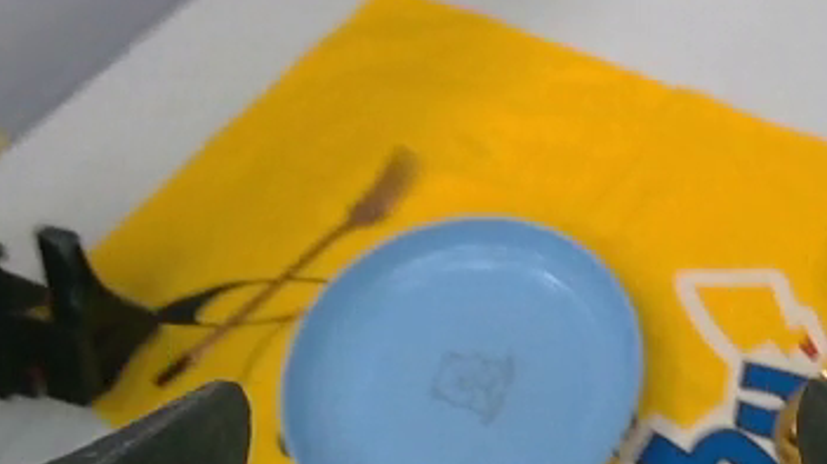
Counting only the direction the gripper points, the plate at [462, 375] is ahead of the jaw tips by 21.3 cm.
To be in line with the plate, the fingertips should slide 4.1 cm left.
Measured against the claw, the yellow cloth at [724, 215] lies right.
